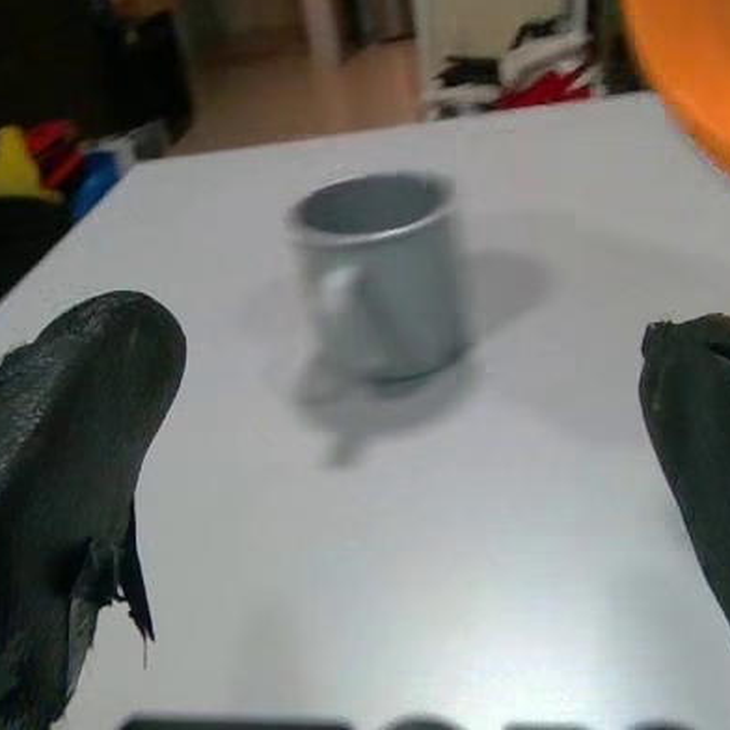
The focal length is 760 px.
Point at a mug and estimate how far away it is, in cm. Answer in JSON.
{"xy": [384, 274], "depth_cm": 32.7}
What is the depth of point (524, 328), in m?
0.380
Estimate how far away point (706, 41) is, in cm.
24.4
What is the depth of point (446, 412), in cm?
33.6
